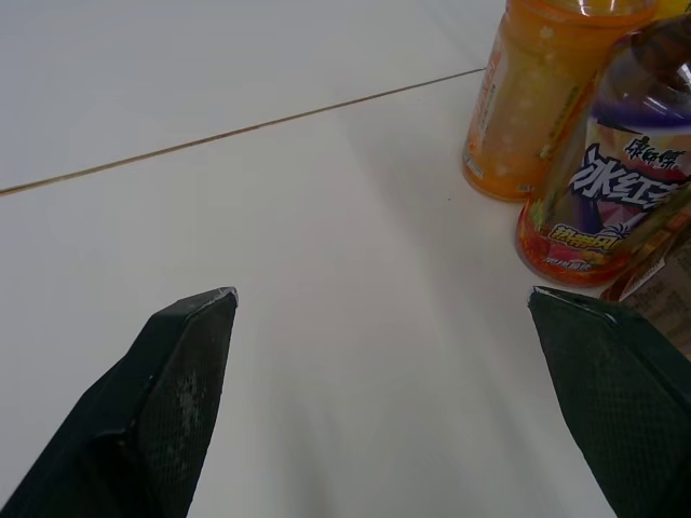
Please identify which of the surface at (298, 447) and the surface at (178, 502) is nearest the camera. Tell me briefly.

the surface at (178, 502)

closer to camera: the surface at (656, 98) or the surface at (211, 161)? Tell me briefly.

the surface at (656, 98)

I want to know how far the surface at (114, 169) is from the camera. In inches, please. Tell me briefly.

11.0 inches or so.

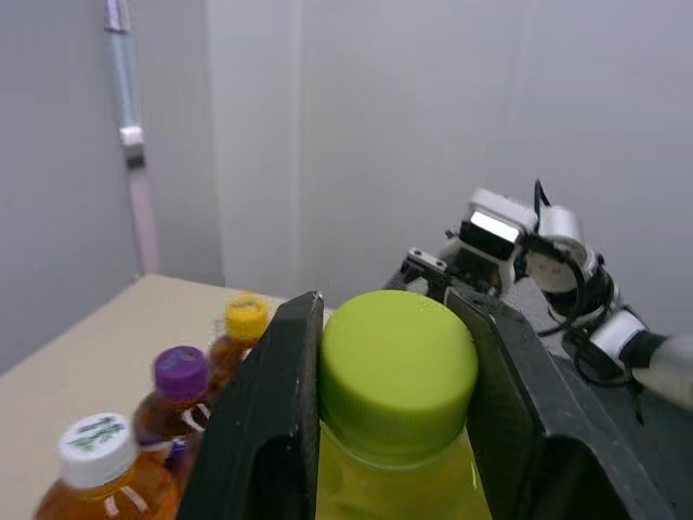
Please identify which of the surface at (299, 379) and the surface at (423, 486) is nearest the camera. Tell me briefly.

the surface at (299, 379)

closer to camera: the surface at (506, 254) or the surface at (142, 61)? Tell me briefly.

the surface at (506, 254)

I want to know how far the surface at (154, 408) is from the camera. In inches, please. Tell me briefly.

9.9 inches or so.

